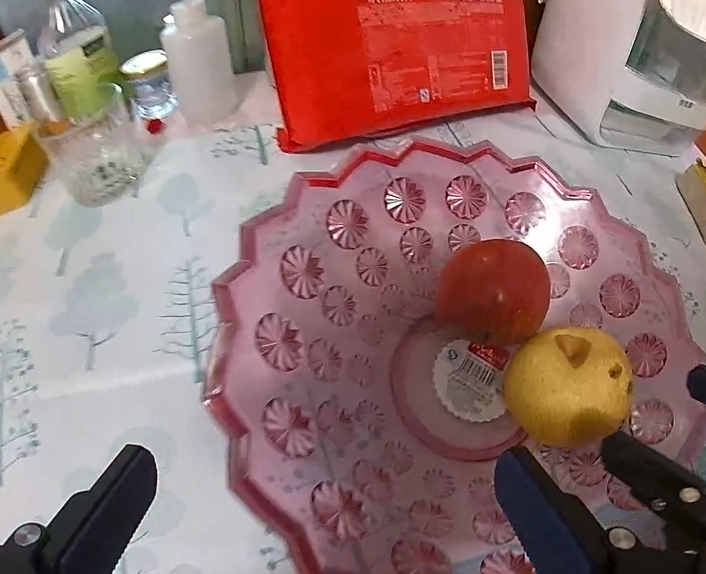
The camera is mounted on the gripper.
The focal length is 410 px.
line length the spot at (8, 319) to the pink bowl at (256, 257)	9 inches.
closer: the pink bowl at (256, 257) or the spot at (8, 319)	The pink bowl at (256, 257).
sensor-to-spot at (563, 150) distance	15 inches.
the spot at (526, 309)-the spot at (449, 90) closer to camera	The spot at (526, 309).
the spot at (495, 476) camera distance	4 inches.
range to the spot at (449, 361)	9 inches.
